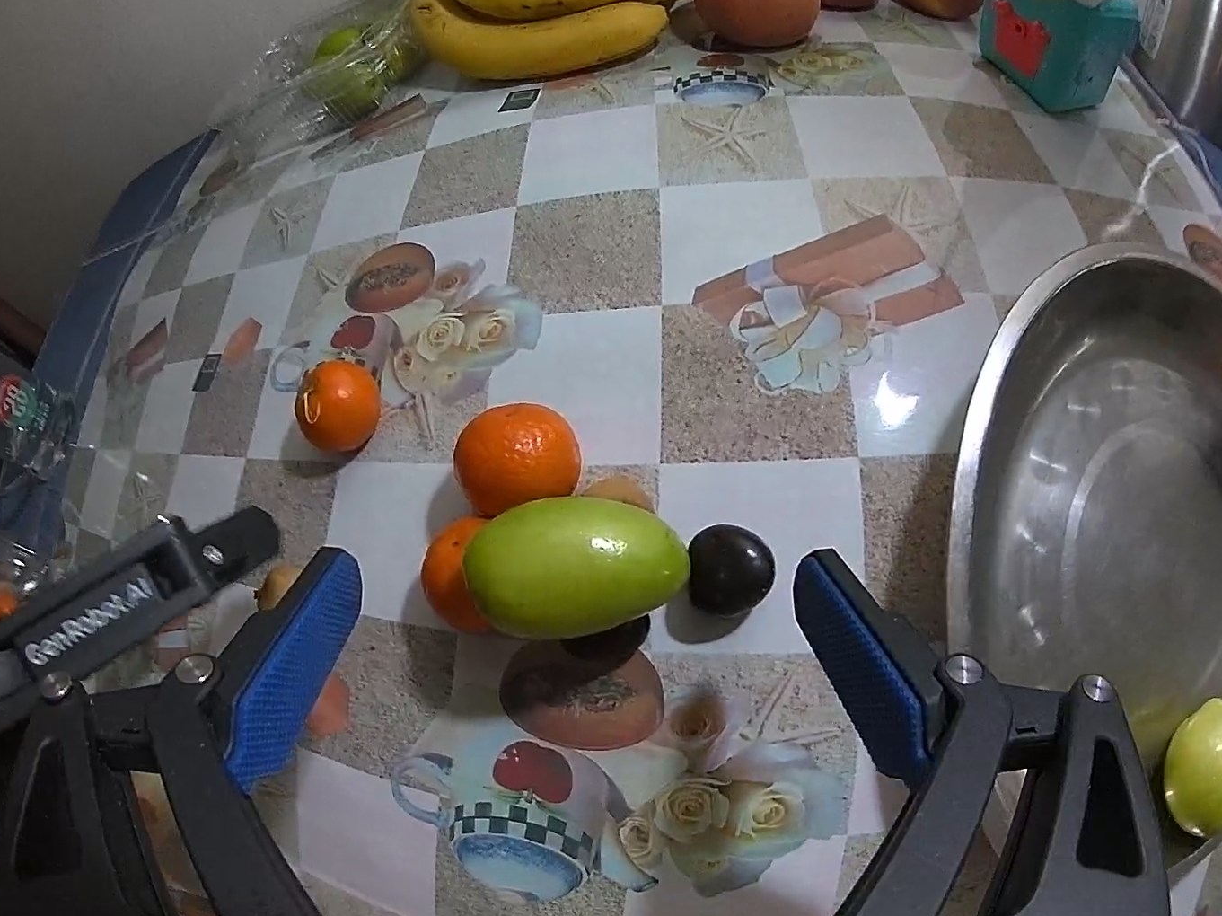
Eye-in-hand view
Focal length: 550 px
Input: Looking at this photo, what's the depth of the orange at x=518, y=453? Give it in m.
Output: 0.16 metres
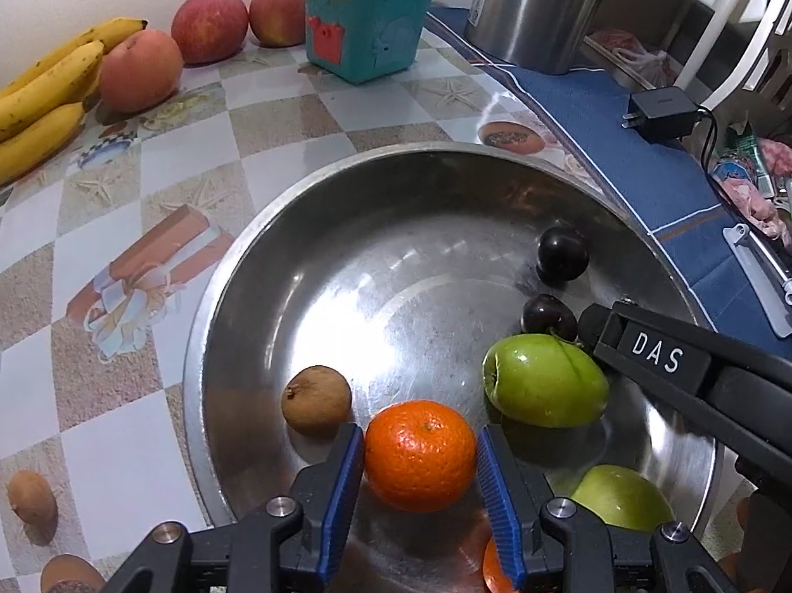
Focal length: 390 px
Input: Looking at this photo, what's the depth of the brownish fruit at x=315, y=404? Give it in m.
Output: 0.13 metres
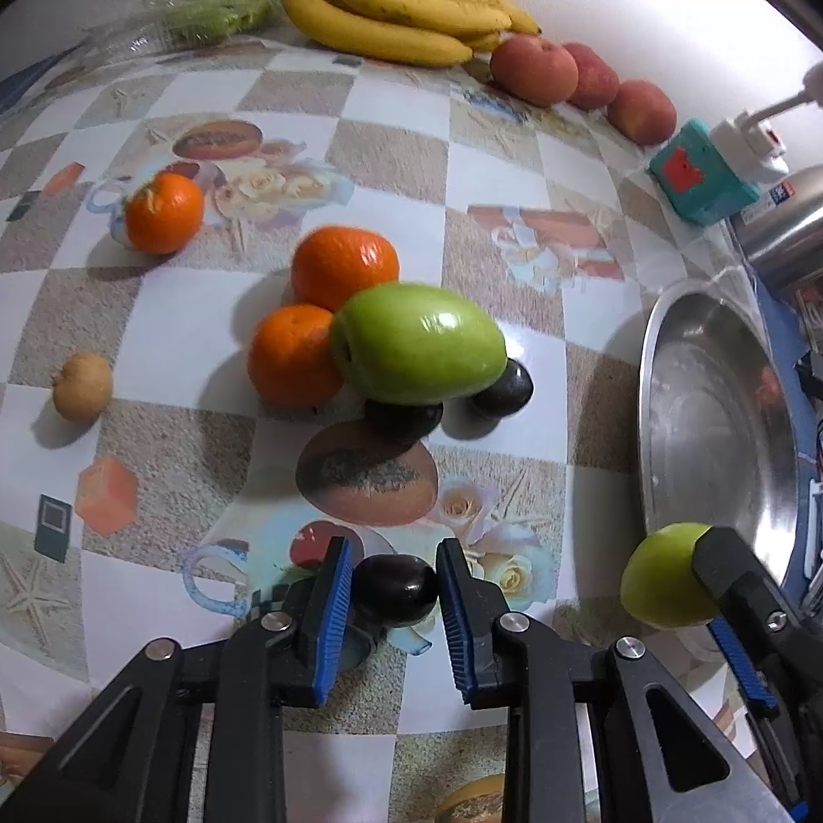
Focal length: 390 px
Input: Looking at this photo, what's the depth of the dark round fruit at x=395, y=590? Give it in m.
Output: 0.11 metres
